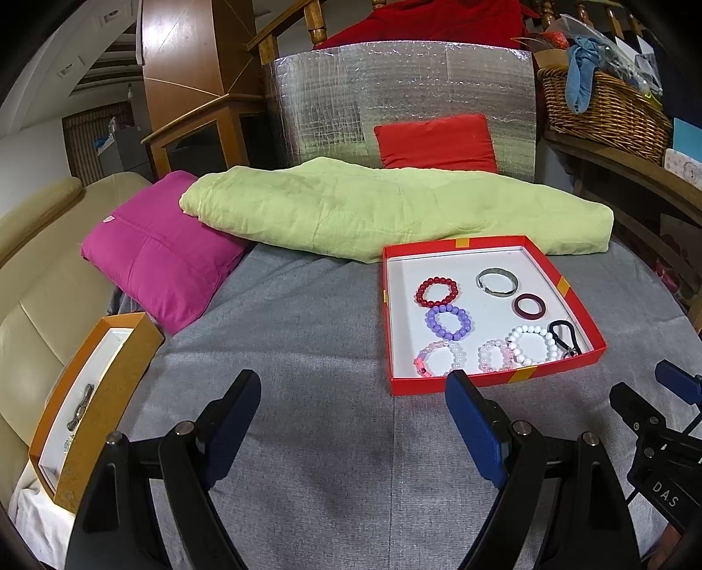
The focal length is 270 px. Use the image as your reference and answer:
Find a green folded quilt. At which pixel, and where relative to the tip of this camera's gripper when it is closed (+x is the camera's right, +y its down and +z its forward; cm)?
(386,211), offset (6.2, -19.0, 31.3)

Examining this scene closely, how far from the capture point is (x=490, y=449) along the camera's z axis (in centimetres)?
6.7

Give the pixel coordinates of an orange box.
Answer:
(110,395)

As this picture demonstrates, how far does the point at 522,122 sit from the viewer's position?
26.36 inches

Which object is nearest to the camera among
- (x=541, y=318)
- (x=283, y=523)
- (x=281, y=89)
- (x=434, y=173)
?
(x=283, y=523)

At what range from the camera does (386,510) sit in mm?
168

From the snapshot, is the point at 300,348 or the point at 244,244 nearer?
the point at 300,348

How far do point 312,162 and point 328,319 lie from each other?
54.2 cm

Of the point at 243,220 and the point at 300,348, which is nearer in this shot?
the point at 300,348

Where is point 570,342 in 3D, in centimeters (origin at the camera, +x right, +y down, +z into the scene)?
(27.4, 5.1, 25.1)

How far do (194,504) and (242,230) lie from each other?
18.49 inches

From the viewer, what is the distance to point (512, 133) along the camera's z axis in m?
0.716

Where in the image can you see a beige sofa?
(40,272)

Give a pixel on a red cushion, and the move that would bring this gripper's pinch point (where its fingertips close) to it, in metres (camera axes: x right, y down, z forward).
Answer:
[437, 143], offset (0.293, -0.571, 0.634)

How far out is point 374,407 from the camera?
9.90 inches

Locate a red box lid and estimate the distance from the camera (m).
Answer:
(492,382), 0.237 m

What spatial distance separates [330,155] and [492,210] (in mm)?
722

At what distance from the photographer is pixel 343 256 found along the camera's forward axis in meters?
0.463

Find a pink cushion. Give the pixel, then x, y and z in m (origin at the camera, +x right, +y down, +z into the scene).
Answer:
(162, 250), at (-0.352, -0.095, 0.410)

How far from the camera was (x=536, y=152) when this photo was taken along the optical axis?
75.3cm

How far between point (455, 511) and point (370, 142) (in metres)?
1.041

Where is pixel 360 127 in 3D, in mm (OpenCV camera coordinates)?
(36, -642, 844)

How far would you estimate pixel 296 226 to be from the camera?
1.425 ft
